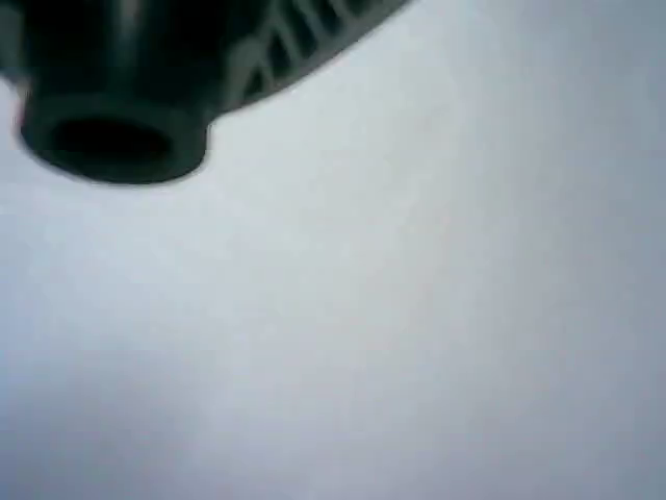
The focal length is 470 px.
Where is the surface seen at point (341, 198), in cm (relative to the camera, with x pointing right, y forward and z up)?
(0.6, 18.4, 1.7)

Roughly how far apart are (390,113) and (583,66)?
67 millimetres

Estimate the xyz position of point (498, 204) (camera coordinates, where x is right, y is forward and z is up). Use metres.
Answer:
(0.067, 0.184, 0.015)

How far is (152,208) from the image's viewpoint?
0.618 ft

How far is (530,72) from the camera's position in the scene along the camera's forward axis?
0.164 m

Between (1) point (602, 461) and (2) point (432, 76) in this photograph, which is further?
(1) point (602, 461)

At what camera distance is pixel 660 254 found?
0.191 m

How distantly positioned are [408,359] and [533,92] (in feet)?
0.400

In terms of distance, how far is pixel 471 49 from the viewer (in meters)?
0.161

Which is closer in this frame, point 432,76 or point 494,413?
point 432,76

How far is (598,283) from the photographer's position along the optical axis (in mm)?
197

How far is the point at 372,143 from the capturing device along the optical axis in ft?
0.574

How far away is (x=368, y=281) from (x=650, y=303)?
4.70 inches

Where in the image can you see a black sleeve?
(109, 136)

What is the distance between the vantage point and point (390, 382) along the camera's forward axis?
0.221m

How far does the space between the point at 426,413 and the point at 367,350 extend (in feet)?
0.152

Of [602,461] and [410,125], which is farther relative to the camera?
[602,461]

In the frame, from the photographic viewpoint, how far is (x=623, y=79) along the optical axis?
164mm
